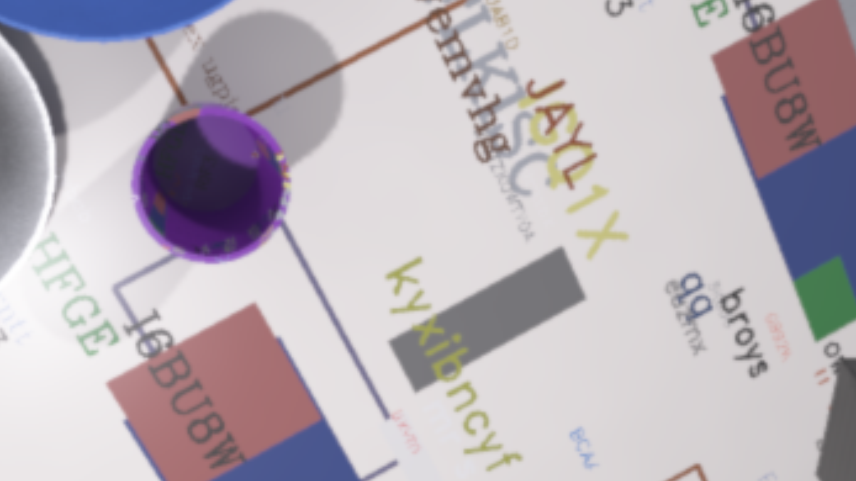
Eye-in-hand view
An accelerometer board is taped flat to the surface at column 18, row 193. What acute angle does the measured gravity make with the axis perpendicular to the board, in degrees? 29
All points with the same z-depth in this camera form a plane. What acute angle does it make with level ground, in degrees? 18
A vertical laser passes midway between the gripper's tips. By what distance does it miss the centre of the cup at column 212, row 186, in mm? 28
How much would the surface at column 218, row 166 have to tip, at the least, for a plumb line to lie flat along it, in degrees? 90
